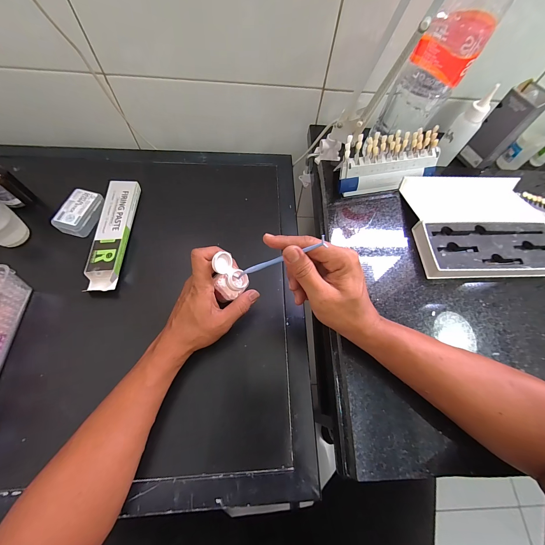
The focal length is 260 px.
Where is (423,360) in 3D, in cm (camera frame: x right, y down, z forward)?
(16.0, 9.4, 27.0)

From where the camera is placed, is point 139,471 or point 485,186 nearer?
point 139,471

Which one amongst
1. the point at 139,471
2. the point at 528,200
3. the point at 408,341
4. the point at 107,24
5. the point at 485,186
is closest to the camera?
the point at 408,341

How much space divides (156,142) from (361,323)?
0.644 meters

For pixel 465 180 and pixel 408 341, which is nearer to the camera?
pixel 408 341

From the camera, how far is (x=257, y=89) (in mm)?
572

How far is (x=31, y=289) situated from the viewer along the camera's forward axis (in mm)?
410

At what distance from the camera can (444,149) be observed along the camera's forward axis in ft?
1.495

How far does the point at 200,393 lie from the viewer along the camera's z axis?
0.366 m

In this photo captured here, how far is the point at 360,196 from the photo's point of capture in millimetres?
436

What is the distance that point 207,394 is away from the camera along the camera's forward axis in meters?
0.367

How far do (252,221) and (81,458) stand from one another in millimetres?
397

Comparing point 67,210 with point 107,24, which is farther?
point 107,24

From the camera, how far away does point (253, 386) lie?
1.229 ft

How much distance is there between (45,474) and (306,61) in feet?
3.481

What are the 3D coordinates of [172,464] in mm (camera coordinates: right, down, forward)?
(-125, 242, 331)

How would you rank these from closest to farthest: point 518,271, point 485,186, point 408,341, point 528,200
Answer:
point 408,341
point 518,271
point 528,200
point 485,186

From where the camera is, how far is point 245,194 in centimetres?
51.7

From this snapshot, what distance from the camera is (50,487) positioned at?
26.0 cm

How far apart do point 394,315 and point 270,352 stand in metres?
0.186

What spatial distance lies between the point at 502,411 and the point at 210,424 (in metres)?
0.331

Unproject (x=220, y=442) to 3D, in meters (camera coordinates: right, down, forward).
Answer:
(-0.068, 0.224, 0.344)

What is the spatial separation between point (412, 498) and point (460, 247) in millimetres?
432
